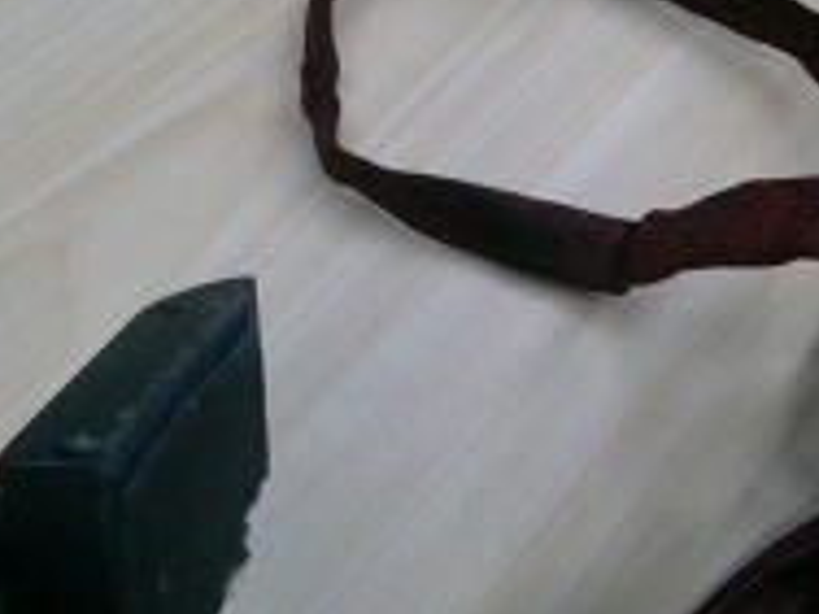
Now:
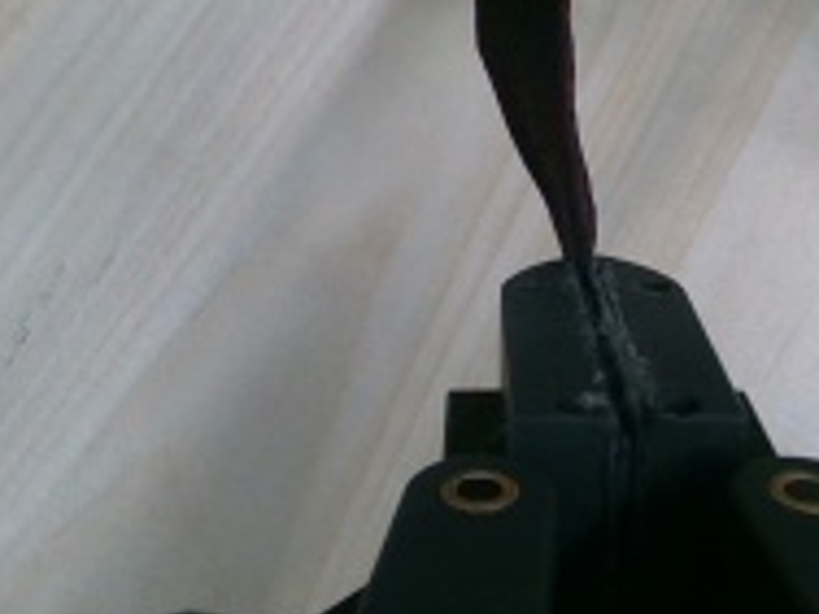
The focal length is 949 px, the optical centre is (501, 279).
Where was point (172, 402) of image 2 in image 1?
[85, 205]
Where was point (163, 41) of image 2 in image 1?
out of view
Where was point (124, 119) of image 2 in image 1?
[127, 18]
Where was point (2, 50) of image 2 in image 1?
out of view
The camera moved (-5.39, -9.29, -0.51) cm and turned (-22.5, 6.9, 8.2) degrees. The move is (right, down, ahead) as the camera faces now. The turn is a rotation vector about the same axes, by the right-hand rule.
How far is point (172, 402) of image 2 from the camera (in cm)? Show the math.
Match in image 1: (85, 205)
Lens distortion: small
With the camera's turn undone = (85, 205) rotated by (22.5, -6.9, -8.2) degrees = (-153, -138)
Shift in y = -138 - 402 = -540 px
Pixels from centre = -138 - 279 = -417 px
Depth = (focal length × move down - pixels from centre × move ahead) / shift = (949 × (-9.29) - (-417) × (-0.51)) / (-540) = (-8816.21 - 212.67) / (-540) = -9028.88 / (-540) = 16.7 cm
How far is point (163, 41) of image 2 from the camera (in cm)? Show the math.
Match in image 1: out of view, so can't triangulate
Estimated depth ≈ 17.6 cm
